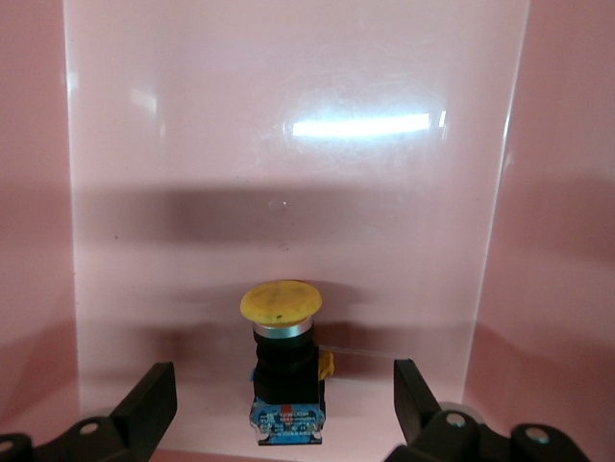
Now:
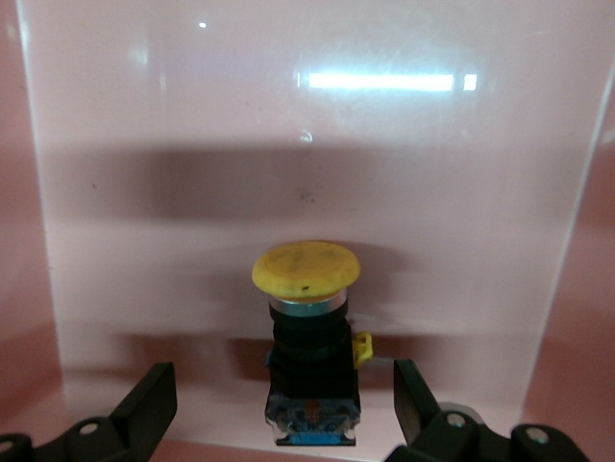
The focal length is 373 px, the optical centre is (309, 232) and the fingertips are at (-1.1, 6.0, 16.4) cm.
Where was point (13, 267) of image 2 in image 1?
[48, 282]
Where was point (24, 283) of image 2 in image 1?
[55, 296]
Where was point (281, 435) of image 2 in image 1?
[262, 437]
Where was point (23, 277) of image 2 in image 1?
[54, 291]
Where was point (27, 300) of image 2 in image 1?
[56, 311]
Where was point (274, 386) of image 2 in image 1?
[257, 395]
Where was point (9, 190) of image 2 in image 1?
[50, 221]
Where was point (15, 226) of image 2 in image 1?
[52, 249]
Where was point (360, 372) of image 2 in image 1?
[326, 382]
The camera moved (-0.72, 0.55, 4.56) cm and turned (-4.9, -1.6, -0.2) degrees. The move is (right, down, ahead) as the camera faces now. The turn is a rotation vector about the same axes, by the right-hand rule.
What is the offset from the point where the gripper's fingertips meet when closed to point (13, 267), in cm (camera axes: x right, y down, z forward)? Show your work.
In image 1: (48, 282)
Lens distortion: small
Corrected for the turn = (48, 282) rotated by (4.9, 1.6, 0.2) degrees = (65, 248)
Disparity in x = 65 - 13 = 52 px
Pixels from centre = 65 - 309 = -244 px
Depth = (focal length * move right - pixels from centre * move ahead) / disparity = (373 * (-0.72) - (-244) * 4.56) / 52 = (-268.56 - (-1112.64)) / 52 = 844.08 / 52 = 16.2 cm
Right of the camera = (x - centre x) * depth / focal length = (13 - 309) * 16.2 / 373 = -12.9 cm
Down from the camera = (y - centre y) * depth / focal length = (267 - 232) * 16.2 / 373 = 1.5 cm
From the fingertips = (right, down, depth) - fingertips = (-12.9, 1.5, 16.2) - (-1.1, 6.0, 16.4) = (-11.8, -4.5, -0.2) cm
Is that point where the fingertips would close? no
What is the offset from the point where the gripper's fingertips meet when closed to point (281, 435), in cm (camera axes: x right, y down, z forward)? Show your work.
In image 1: (262, 437)
Lens distortion: small
Corrected for the turn = (262, 437) rotated by (4.9, 1.6, 0.2) degrees = (274, 397)
Disparity in y = 397 - 435 = -38 px
Pixels from centre = 397 - 232 = 165 px
Depth = (focal length * move down - pixels from centre * move ahead) / disparity = (373 * 0.55 - 165 * 4.56) / (-38) = (205.15 - 752.4) / (-38) = -547.25 / (-38) = 14.4 cm
Right of the camera = (x - centre x) * depth / focal length = (281 - 309) * 14.4 / 373 = -1.1 cm
Down from the camera = (y - centre y) * depth / focal length = (435 - 232) * 14.4 / 373 = 7.8 cm
From the fingertips = (right, down, depth) - fingertips = (-1.1, 7.8, 14.4) - (-1.1, 6.0, 16.4) = (0.0, 1.8, -2.0) cm
Is that point where the fingertips would close? maybe
